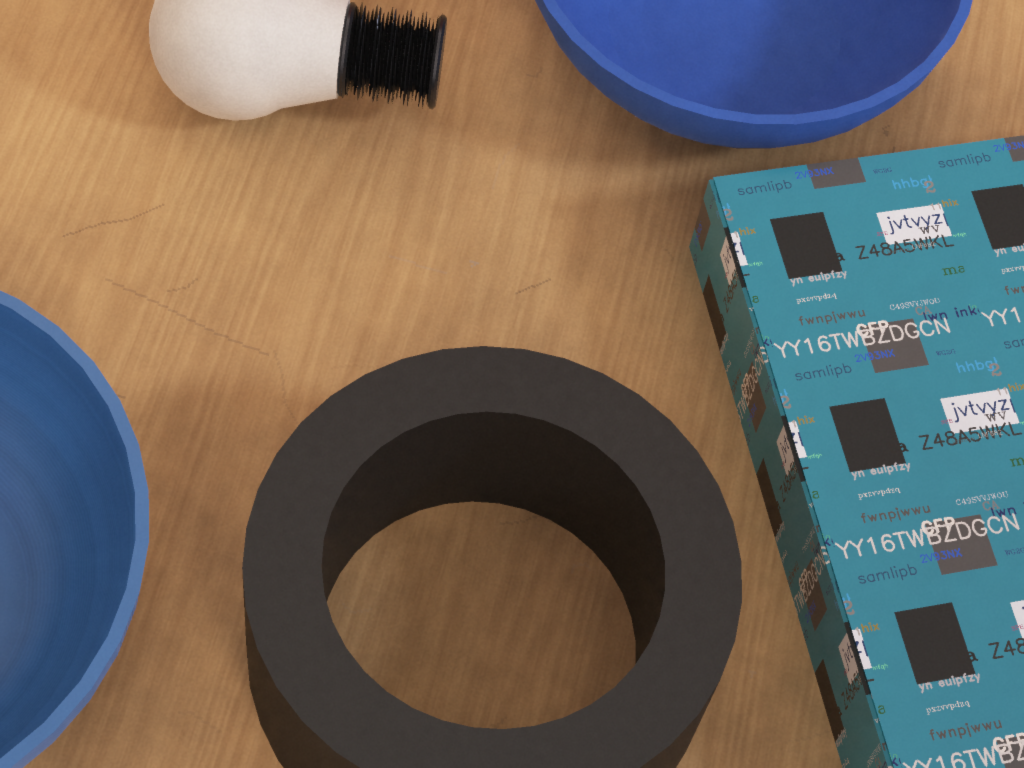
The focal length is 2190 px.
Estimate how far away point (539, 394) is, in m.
0.50
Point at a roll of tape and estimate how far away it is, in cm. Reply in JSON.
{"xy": [508, 456], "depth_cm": 52.0}
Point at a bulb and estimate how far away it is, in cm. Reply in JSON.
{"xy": [290, 54], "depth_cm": 56.1}
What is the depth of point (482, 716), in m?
0.52
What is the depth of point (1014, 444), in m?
0.53
